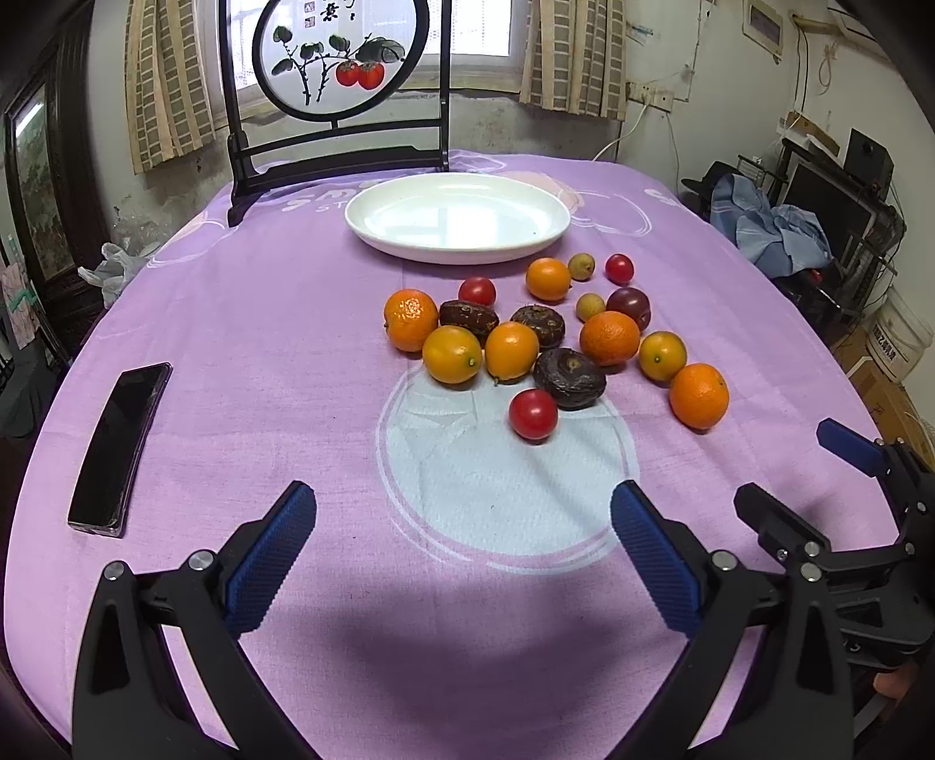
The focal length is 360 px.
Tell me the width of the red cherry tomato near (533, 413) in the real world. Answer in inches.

Around 1.1 inches across.

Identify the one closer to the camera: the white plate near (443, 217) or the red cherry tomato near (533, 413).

That would be the red cherry tomato.

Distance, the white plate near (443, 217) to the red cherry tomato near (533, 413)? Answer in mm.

approx 304 millimetres

